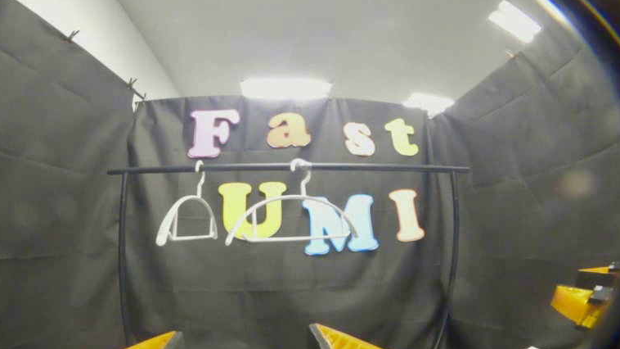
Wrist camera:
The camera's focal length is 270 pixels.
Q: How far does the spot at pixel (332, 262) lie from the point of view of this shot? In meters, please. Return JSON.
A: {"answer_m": 1.310}
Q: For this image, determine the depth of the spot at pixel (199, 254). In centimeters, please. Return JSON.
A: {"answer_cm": 120.3}
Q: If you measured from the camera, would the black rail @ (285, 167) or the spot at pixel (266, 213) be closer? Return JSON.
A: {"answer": "black rail @ (285, 167)"}
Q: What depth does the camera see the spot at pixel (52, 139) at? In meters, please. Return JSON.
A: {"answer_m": 0.727}
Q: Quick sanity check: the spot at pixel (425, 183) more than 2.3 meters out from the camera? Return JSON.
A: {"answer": false}
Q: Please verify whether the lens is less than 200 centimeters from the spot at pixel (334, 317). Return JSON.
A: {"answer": true}
